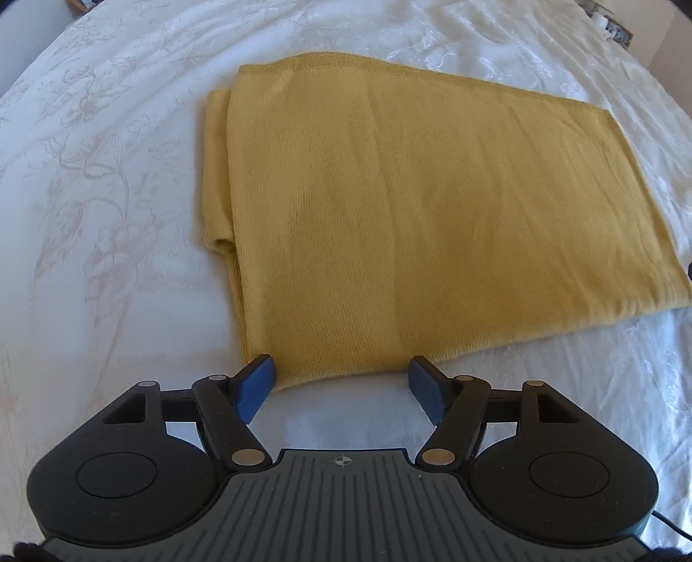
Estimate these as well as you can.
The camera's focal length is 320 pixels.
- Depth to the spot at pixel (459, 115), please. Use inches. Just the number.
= 8.7
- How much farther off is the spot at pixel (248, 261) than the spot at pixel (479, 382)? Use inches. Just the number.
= 2.7
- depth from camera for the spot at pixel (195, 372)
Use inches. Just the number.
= 5.5
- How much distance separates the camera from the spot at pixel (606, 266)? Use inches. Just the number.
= 7.2
